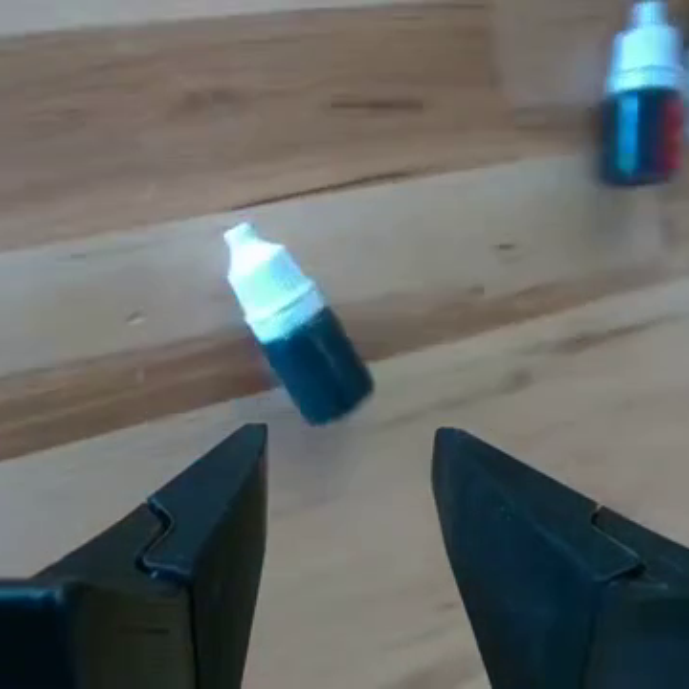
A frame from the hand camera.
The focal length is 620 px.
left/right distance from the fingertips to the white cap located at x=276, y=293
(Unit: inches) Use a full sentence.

Taken left-right from the claw, the white cap located at x=276, y=293 is located 0.7 in left.

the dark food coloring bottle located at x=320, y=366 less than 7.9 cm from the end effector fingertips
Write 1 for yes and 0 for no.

1

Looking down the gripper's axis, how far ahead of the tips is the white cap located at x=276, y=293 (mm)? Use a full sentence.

Moving straight along its axis, the tool tip reaches the level of the white cap located at x=276, y=293 after 38 mm.

